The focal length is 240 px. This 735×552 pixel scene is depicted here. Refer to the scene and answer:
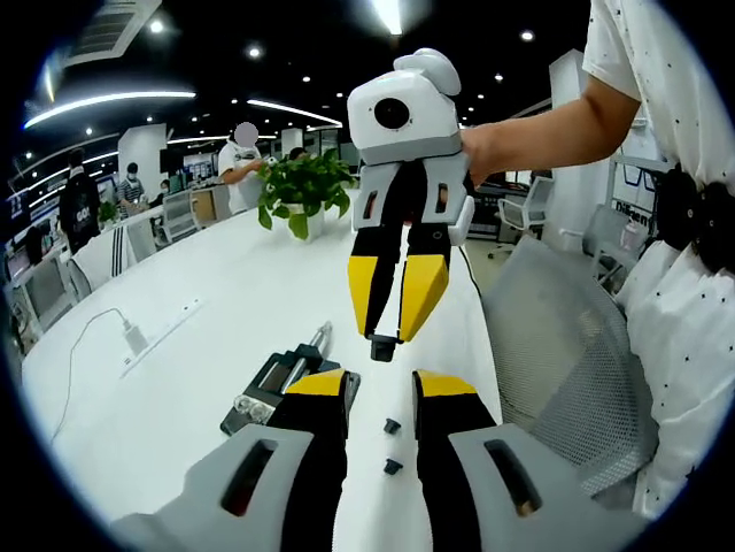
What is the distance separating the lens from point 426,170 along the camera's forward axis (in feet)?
0.519

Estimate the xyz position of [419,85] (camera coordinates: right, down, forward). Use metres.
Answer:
(0.027, -0.112, 0.117)

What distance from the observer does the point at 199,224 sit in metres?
2.681

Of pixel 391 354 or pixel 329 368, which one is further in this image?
pixel 329 368

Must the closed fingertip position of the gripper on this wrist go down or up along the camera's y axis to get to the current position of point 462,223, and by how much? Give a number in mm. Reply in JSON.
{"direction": "up", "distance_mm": 85}

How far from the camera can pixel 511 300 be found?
1.211 ft

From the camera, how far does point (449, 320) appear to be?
0.415m

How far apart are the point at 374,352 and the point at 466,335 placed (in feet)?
0.981

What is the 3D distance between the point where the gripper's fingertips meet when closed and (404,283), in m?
0.054

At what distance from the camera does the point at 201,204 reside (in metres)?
3.910

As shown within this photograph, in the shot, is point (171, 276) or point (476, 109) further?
point (476, 109)

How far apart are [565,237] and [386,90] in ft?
8.090

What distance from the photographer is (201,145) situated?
177.84 inches

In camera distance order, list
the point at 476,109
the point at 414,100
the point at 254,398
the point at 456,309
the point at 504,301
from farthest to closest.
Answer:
the point at 476,109, the point at 456,309, the point at 504,301, the point at 254,398, the point at 414,100

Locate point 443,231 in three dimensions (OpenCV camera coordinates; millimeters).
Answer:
(38, -21, 133)

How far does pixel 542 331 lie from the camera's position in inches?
10.91

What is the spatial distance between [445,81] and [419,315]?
156mm

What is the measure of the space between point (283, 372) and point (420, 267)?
0.790 ft

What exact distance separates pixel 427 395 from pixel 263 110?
6810 millimetres

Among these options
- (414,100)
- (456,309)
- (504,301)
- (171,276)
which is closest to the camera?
(414,100)

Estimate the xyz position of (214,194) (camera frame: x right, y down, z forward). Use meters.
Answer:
(-3.522, -1.586, 4.250)

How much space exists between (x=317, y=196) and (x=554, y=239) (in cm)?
234.6

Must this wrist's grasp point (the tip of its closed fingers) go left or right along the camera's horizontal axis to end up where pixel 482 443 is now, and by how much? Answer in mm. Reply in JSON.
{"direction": "right", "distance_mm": 27}

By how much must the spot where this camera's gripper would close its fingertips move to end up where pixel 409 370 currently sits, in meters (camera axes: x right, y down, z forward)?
(0.042, 0.083, 0.197)

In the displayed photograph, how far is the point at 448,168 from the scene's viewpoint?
15.1 cm

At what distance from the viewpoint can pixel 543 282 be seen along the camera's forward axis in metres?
0.317

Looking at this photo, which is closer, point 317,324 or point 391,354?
point 391,354
